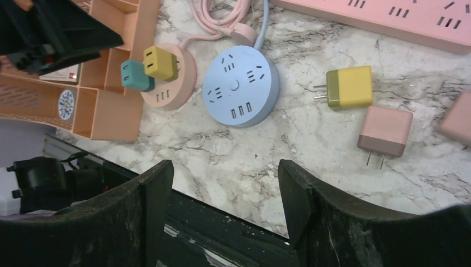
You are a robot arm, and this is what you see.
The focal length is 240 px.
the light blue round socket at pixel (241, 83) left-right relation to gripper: Right.
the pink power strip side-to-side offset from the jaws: 18.6 cm to the right.
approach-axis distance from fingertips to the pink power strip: 13.8 cm.
